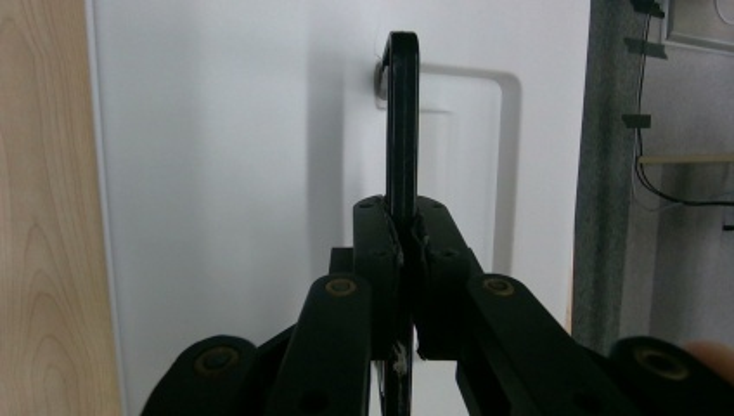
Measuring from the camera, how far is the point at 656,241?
4.617 ft

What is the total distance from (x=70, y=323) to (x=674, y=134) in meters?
1.790

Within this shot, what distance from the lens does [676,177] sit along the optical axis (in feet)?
4.616

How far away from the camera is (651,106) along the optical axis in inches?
52.33

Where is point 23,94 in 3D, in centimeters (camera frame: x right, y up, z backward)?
(-21.6, 7.1, -23.5)

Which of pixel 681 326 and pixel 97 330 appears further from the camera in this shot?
pixel 681 326

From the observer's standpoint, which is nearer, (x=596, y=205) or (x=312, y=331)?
(x=312, y=331)

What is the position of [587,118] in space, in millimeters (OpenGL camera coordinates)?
(727, 292, -1228)

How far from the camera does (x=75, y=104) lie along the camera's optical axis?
245 millimetres

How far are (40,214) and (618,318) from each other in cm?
165.4

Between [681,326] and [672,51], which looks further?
[681,326]

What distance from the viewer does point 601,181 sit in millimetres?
1276

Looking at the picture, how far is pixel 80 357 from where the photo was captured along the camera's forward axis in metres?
0.258

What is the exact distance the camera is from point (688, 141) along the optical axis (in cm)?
141.6

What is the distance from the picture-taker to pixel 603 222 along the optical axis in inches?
51.13

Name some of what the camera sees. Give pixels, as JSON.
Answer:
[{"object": "lid", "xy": [234, 174]}]

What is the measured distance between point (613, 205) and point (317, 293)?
151.6 centimetres

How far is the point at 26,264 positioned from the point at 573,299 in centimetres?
142.7
